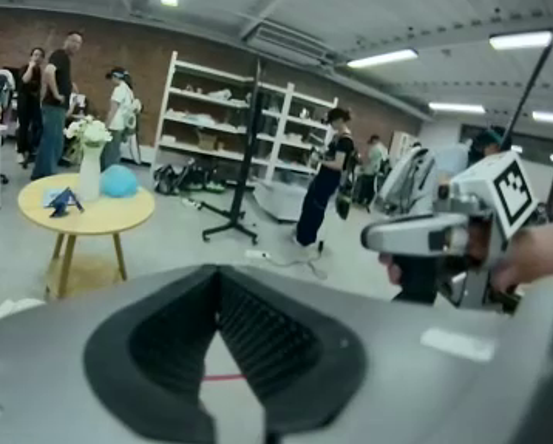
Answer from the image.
Question: Check which of the spot at pixel (19, 99) and the shelves at (224, 129) is farther from the camera.
Answer: the shelves at (224, 129)

Question: The spot at pixel (2, 225) is it farther from camera than the spot at pixel (133, 70)? Write 1 for yes and 0 for no.
Answer: 0

Question: How far into the scene is the spot at pixel (178, 164), counting from the camera in feet?
Answer: about 11.5 feet

